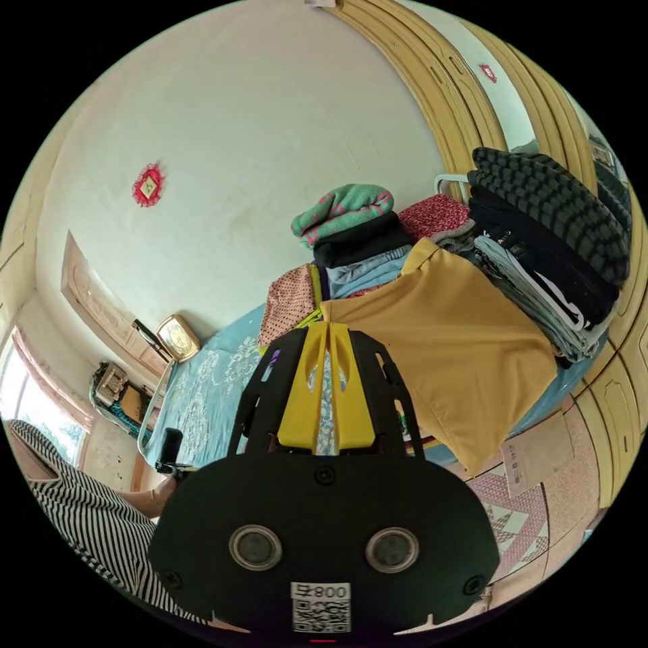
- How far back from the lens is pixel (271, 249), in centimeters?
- ~106.6 cm.
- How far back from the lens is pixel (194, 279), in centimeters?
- ~113.5 cm.
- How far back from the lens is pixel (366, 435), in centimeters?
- ~6.1 cm.
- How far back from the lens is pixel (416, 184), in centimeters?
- ~82.9 cm.
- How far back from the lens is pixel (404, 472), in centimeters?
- ~4.4 cm.
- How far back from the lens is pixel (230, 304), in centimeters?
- ~128.1 cm.
